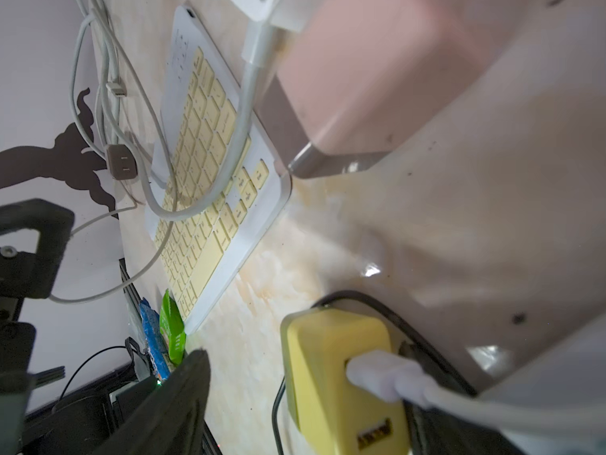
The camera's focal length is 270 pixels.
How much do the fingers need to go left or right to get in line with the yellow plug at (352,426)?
0.015 meters right

